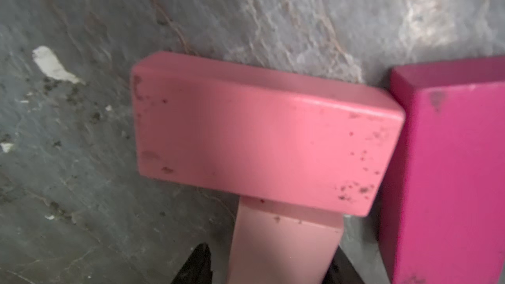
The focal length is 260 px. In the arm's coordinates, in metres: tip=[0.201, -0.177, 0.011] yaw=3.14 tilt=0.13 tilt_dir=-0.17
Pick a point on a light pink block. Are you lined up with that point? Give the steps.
Light pink block: at (277, 273)
Going straight down, the gripper lands at: (265, 260)
Offset right in the picture ≈ 0.006 m
Offset up in the picture ≈ 0.014 m (measured in the arm's xy plane; from this camera angle, the point appears below the landing spot)
Picture right, in the arm's axes = (cos(yaw), sin(yaw)) = (cos(3.14), sin(3.14)) = (-1.000, 0.002)
Picture up, in the arm's axes = (-sin(yaw), cos(yaw)) = (-0.002, -1.000)
Move = offset right × picture right + offset up × picture up = 0.006 × (-1.000, 0.002) + 0.014 × (-0.002, -1.000) = (-0.006, -0.014) m
New position = tip + move = (0.201, -0.177) + (-0.006, -0.014) = (0.195, -0.191) m
Distance to move = √((-0.006)² + (-0.014)²) = 0.015 m
Lined up (within 0.02 m)? 0.015 < 0.02, so yes
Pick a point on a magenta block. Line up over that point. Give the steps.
Magenta block: at (460, 171)
Going straight down, the gripper lands at: (265, 260)
Offset right in the picture ≈ 0.047 m
Offset up in the picture ≈ 0.049 m
Picture right, in the arm's axes = (cos(yaw), sin(yaw)) = (cos(3.14), sin(3.14)) = (-1.000, 0.002)
Picture up, in the arm's axes = (-sin(yaw), cos(yaw)) = (-0.002, -1.000)
Move = offset right × picture right + offset up × picture up = 0.047 × (-1.000, 0.002) + 0.049 × (-0.002, -1.000) = (-0.047, -0.049) m
New position = tip + move = (0.201, -0.177) + (-0.047, -0.049) = (0.154, -0.226) m
Distance to move = √((-0.047)² + (-0.049)²) = 0.068 m
Already lined up (within 0.02 m)? 0.068 ≥ 0.02, so no
